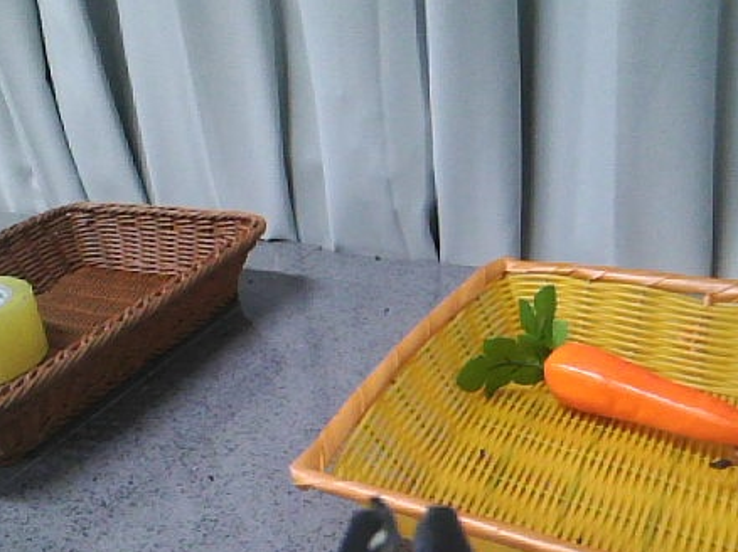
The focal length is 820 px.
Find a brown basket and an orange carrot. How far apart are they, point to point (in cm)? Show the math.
Brown basket: pixel (125, 276), depth ≈ 78.5 cm
Orange carrot: pixel (593, 381), depth ≈ 50.0 cm
Gap in the image plane ≈ 38.6 cm
Depth gap = 78.5 − 50.0 = 28.5 cm
Straight-line distance = √(gap in the image plane² + depth gap²) = √(38.6² + 28.5²) = 48.0 cm
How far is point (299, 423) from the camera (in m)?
0.555
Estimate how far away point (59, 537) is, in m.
0.471
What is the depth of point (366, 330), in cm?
66.6
